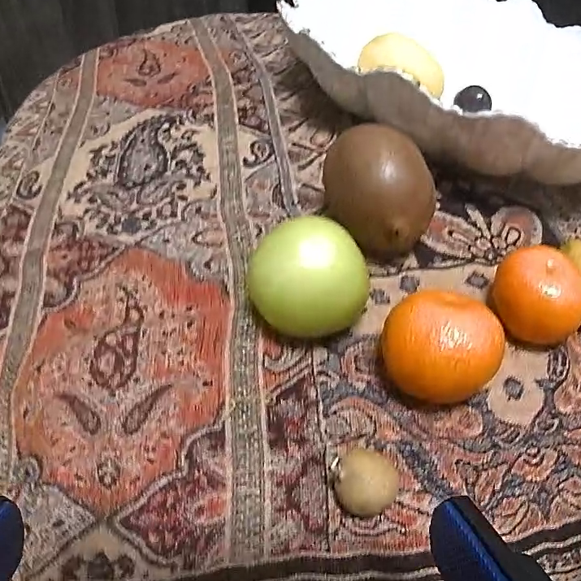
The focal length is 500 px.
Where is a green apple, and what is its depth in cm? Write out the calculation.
Location: (306, 280)
Opposite edges: (307, 216), (307, 337)
Apparent size = 337 − 216 = 121 px
True size ≈ 4.7 cm
Depth = focal length × true size / apparent size = 500 × 4.7 / 121 = 19.4 cm
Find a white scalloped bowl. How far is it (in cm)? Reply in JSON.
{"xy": [568, 119], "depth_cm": 29.1}
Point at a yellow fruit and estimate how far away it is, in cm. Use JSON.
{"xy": [401, 53], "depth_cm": 25.7}
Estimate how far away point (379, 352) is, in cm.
20.3
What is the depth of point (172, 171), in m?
0.28
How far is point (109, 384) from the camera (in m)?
0.20
